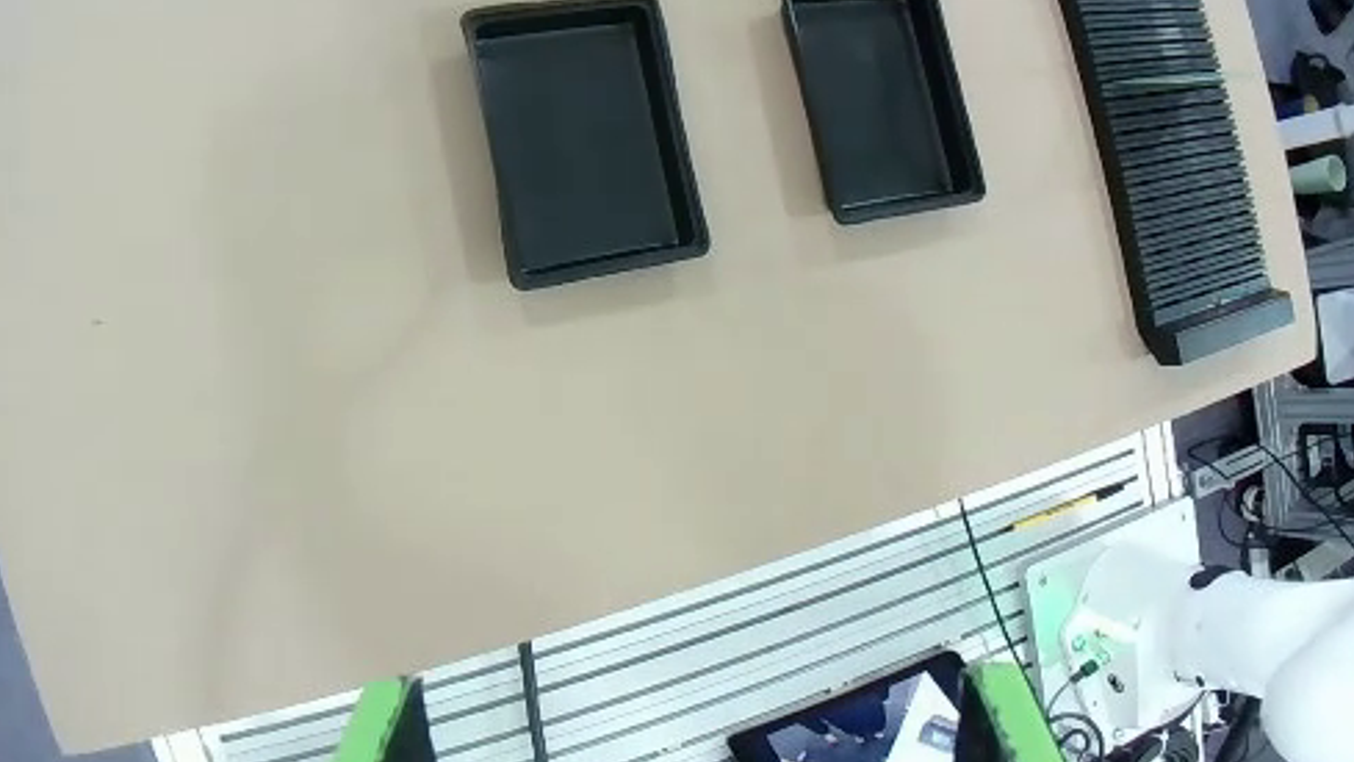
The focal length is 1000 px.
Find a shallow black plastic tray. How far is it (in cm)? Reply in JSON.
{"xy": [593, 170], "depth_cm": 67.1}
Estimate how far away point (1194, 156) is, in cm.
84.0
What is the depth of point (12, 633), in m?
1.251
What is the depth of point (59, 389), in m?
0.552
